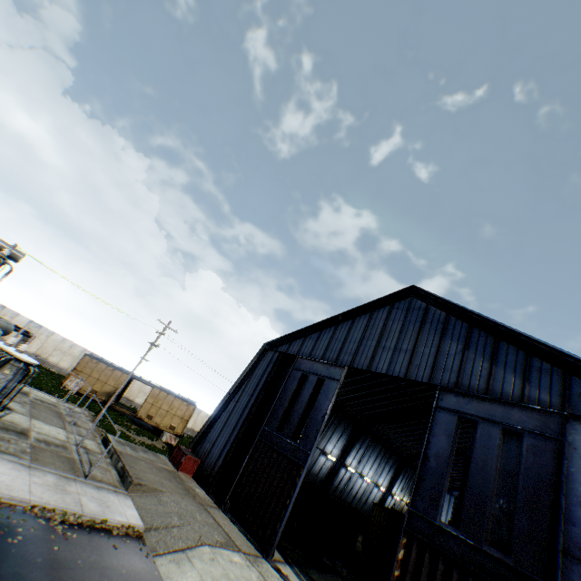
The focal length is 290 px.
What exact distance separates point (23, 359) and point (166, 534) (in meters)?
10.5

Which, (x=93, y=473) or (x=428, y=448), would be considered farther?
(x=93, y=473)

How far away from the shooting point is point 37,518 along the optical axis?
9.48 metres

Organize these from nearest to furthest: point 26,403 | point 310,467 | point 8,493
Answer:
point 8,493 < point 26,403 < point 310,467

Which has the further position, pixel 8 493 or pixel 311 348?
pixel 311 348

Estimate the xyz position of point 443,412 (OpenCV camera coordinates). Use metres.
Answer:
(7.16, 5.71, 13.59)

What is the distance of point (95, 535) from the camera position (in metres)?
10.3

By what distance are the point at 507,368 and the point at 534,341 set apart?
5.39 ft

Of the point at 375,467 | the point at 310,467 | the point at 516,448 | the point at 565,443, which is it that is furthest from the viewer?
the point at 375,467

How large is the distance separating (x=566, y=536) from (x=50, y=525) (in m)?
16.7

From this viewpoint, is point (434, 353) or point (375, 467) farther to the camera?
point (375, 467)

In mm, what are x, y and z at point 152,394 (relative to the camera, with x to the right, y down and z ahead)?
(-14832, 11210, 31328)

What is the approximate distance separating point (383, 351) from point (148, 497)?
14743 millimetres

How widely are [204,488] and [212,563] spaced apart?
8.94m

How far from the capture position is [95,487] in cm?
1306

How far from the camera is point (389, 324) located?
1889 centimetres

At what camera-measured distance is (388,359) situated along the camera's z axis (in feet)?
57.0

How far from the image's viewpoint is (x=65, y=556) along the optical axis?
28.3 feet

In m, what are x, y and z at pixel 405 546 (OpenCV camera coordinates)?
(4.54, 10.13, 11.48)

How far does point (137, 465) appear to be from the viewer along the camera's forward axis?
1692 cm

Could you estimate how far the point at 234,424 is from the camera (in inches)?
860

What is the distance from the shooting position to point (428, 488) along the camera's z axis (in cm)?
1214

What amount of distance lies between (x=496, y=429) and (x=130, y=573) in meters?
14.3
